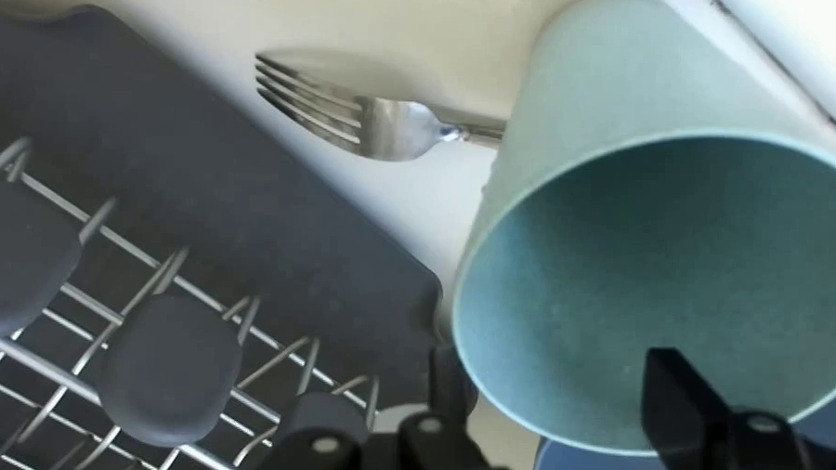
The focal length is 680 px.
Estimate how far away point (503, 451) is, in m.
0.394
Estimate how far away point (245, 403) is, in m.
0.349
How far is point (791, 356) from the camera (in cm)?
15.3
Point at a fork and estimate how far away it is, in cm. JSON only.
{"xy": [384, 128], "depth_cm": 25.8}
